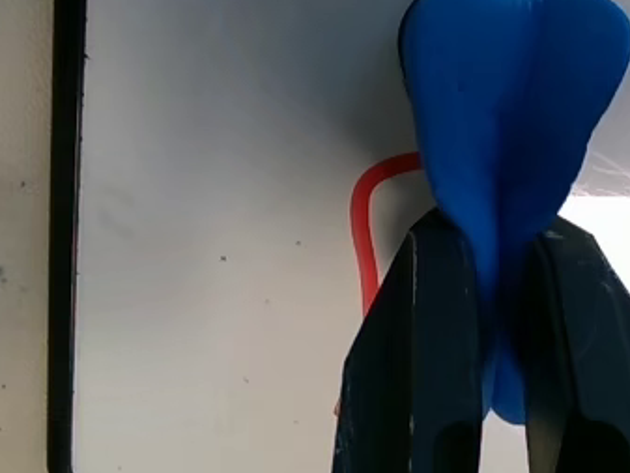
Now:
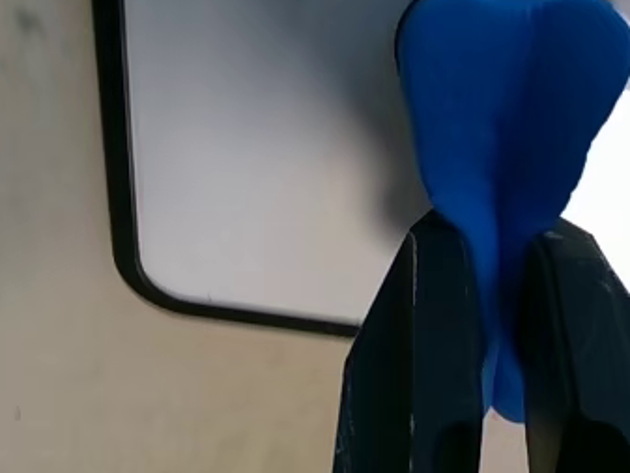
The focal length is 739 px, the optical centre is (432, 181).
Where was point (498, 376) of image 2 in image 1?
on the gripper
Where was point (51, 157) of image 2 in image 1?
out of view
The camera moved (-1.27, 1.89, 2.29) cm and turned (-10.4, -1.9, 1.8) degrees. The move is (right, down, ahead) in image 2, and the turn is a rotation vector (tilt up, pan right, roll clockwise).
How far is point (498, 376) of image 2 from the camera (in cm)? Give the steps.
Match in image 1: it moves with the camera, so can't triangulate
Depth by eye: about 11.7 cm
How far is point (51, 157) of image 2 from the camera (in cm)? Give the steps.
Match in image 1: out of view, so can't triangulate
Depth by eye: about 12.6 cm
